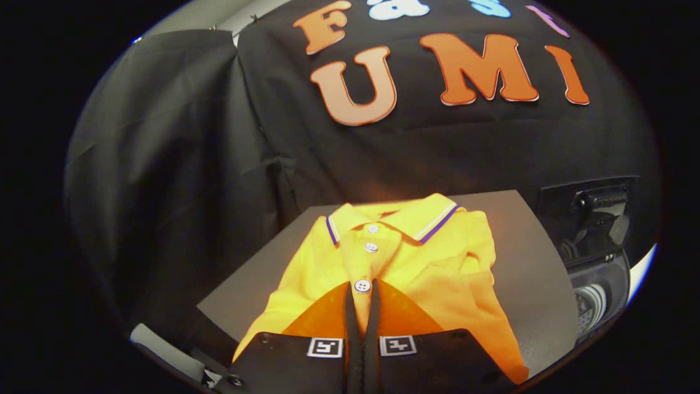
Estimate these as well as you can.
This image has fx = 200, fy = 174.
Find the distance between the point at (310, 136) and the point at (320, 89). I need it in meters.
0.212 m
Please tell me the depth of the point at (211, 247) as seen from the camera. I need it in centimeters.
54.2 cm
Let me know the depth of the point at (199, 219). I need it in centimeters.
51.0 cm
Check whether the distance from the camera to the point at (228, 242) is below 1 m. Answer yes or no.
yes
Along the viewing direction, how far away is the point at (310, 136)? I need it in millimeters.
732 mm
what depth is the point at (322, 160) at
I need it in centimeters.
76.3 cm
